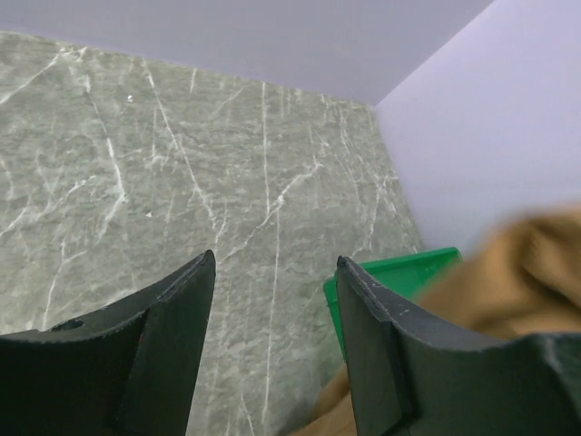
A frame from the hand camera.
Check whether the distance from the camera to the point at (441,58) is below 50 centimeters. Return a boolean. false
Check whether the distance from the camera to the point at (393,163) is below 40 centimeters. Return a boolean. false
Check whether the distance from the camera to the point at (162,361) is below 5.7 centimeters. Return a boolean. false
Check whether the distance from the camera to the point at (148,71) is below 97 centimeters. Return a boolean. true
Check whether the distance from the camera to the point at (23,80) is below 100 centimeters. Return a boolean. true
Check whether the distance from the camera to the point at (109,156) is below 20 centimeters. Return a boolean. false
